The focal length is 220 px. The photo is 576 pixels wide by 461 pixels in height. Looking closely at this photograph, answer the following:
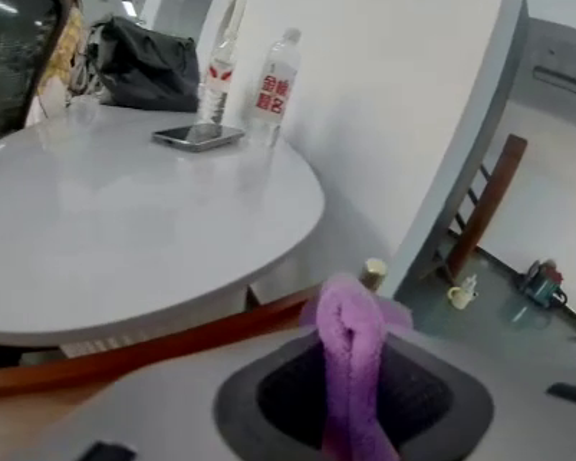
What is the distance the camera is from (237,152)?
0.982 feet

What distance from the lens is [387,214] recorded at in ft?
1.159

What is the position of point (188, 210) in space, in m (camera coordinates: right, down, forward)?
(-0.063, -0.012, 0.138)

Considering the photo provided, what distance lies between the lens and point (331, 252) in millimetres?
488

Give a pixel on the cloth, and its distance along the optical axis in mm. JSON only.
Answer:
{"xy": [351, 392], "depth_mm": 84}

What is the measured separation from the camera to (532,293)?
1498 millimetres

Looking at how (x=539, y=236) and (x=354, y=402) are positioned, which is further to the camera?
(x=539, y=236)

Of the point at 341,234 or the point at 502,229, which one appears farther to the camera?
the point at 502,229

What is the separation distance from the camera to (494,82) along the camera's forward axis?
0.205 metres

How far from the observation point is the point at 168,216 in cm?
12.7

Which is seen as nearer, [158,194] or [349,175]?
[158,194]

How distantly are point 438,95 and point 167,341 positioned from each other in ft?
1.396

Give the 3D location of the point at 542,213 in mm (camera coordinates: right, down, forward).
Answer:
(2889, -166, 1419)

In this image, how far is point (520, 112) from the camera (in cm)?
140.5

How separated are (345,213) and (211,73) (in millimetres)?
417

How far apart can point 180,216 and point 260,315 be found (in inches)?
3.59

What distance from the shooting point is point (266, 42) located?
0.713m

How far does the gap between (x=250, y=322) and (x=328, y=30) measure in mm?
649
